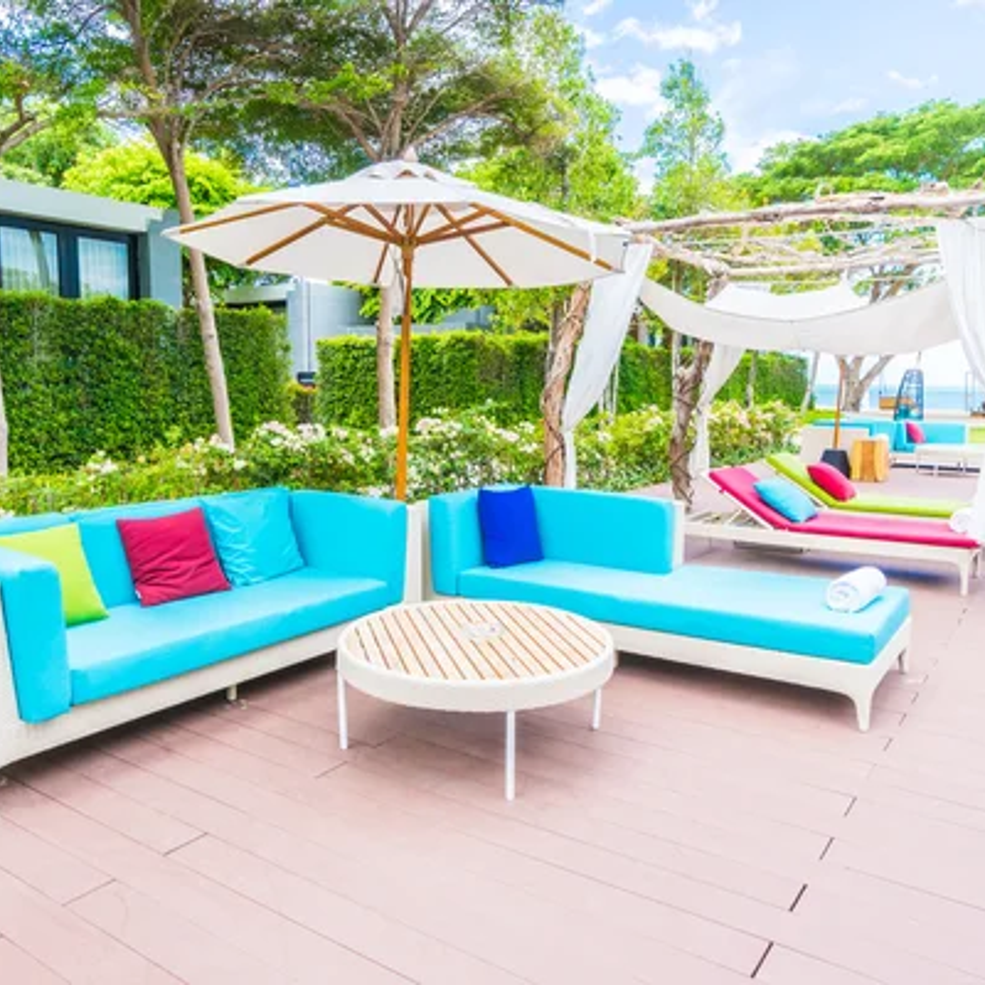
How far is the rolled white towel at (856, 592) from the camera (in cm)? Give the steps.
Edge pixels: (825, 602), (886, 578)
Real span ≈ 30.1 cm
Apparent span = √((886 − 825)² + (602 − 578)²) = 66 px
Focal length ≈ 860 px
Distance from the camera = focal length × real span / apparent span = 860 × 30.1 / 66 = 392.2 cm
